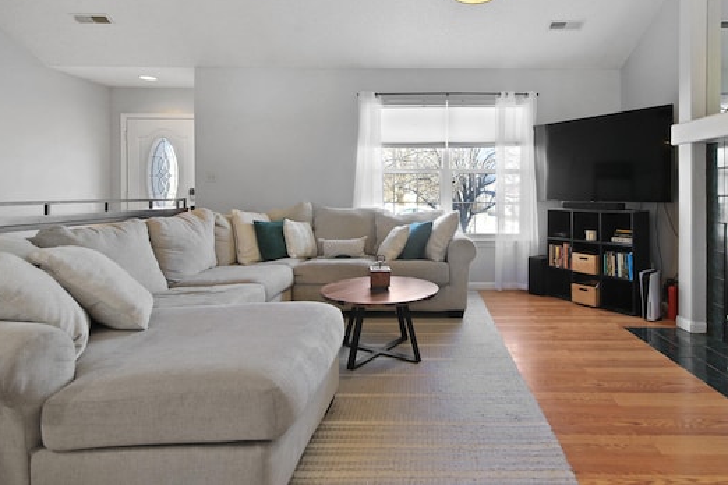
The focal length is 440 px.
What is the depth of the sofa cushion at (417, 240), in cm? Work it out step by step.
Endpoints: (421, 221), (411, 259)
Actual size ≈ 34.7 cm
Size in the image = √((421 - 411)² + (259 - 221)²) = 39 px
Depth = focal length · actual size / size in the image = 440 · 34.7 / 39 = 391.5 cm
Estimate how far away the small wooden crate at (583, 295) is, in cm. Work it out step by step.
Endpoints: (570, 295), (599, 295)
Actual size ≈ 27.0 cm
Size in the image = 599 - 570 = 29 px
Depth = focal length · actual size / size in the image = 440 · 27.0 / 29 = 409.7 cm
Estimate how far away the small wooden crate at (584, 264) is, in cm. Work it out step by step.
Endpoints: (570, 263), (599, 263)
Actual size ≈ 26.7 cm
Size in the image = 599 - 570 = 29 px
Depth = focal length · actual size / size in the image = 440 · 26.7 / 29 = 405.1 cm
